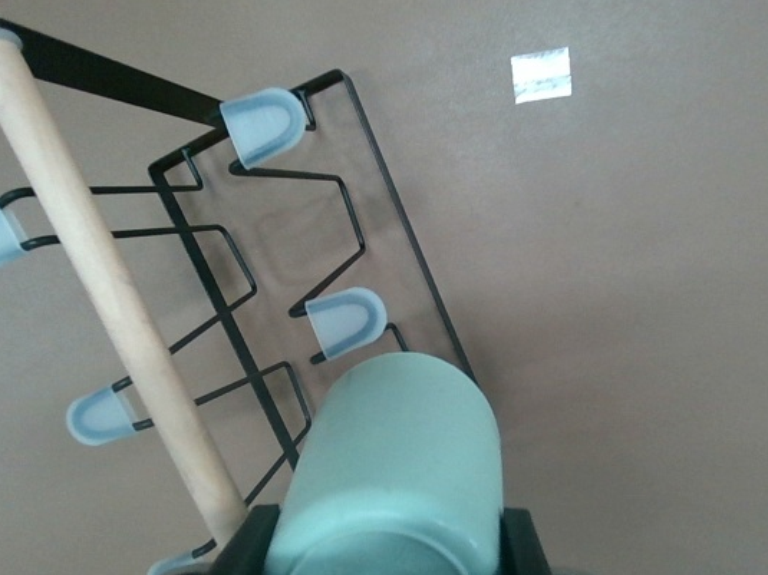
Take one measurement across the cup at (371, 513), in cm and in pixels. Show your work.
True size ≈ 5.2 cm
Opposite edges: (282, 513), (500, 513)
Apparent size = 500 - 282 = 218 px
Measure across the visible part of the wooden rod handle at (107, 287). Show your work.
True size ≈ 1.2 cm
Opposite edges: (90, 297), (130, 276)
Apparent size = sqrt((130 - 90)^2 + (297 - 276)^2) = 45 px
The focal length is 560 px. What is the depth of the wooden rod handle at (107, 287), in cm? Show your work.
Depth = focal length * true size / apparent size = 560 * 1.2 / 45 = 14.9 cm
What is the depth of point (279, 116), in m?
0.17
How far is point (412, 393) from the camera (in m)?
0.17
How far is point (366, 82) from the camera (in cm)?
30.8
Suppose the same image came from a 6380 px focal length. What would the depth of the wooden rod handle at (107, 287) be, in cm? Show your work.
Depth = focal length * true size / apparent size = 6380 * 1.2 / 45 = 170.1 cm
